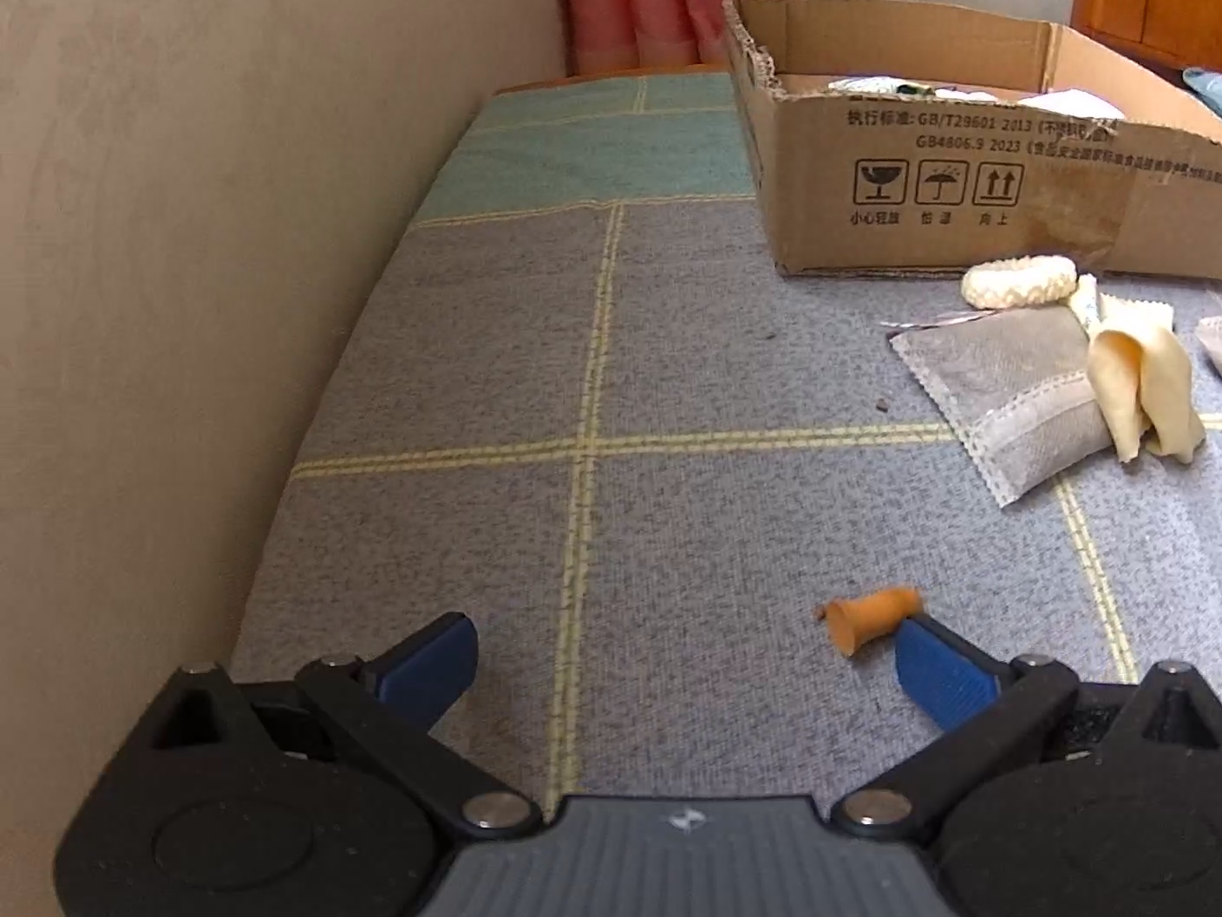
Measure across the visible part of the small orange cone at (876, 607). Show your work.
Physical span ~ 2.5 cm
Edge pixels: (828, 636), (914, 586)
Span in the image = sqrt((914 - 828)**2 + (636 - 586)**2) = 99 px
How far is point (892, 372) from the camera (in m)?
0.210
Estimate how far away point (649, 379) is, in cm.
21.5
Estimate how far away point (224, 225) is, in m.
0.178
